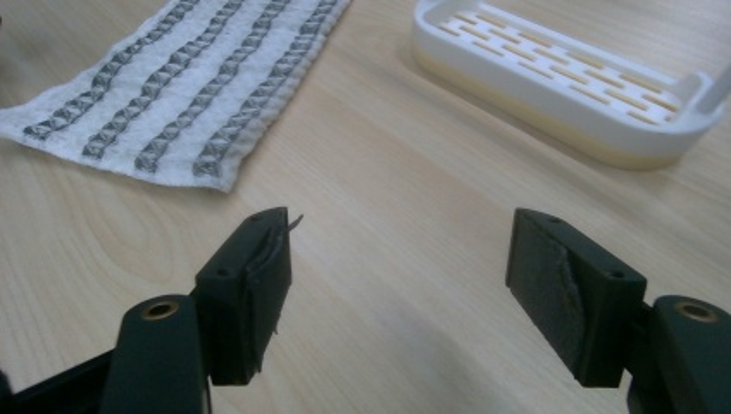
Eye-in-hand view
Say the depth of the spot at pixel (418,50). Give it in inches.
The camera is 8.8 in from the spot at pixel (418,50).
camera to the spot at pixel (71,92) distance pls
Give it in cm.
Somewhere near 22.2 cm.
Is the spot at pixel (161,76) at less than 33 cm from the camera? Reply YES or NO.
YES
